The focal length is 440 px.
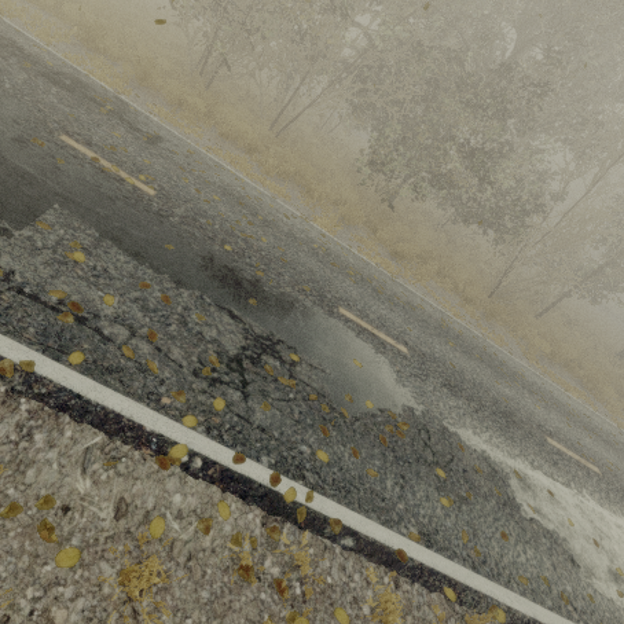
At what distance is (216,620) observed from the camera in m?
3.16

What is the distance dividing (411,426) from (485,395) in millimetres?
3195

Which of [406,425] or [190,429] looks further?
[190,429]

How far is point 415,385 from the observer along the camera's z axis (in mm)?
7232

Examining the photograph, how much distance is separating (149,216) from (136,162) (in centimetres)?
153

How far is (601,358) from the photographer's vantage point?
2087cm

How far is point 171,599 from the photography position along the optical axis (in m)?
3.04

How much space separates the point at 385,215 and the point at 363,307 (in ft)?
27.5

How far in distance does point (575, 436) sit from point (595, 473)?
109 centimetres

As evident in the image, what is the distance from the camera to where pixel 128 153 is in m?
6.70

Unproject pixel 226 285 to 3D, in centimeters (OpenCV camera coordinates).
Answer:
(-117, -38, 576)

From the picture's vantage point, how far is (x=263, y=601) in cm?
348

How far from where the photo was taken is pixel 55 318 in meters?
3.71

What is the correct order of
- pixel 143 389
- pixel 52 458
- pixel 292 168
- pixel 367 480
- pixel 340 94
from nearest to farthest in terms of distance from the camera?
pixel 52 458
pixel 143 389
pixel 367 480
pixel 292 168
pixel 340 94

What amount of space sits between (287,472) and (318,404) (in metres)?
1.11

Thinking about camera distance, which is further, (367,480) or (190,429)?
(367,480)

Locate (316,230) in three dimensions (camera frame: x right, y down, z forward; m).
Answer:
(0.07, -1.94, 10.17)

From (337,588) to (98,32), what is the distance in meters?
13.3

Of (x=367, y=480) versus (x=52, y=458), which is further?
(x=367, y=480)

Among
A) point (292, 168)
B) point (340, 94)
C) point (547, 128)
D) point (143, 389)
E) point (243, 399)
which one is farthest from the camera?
point (547, 128)

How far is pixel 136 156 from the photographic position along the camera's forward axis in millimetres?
6819

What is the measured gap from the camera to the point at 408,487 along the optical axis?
17.5 feet

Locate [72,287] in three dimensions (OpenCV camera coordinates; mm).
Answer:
(-2345, -241, 4042)
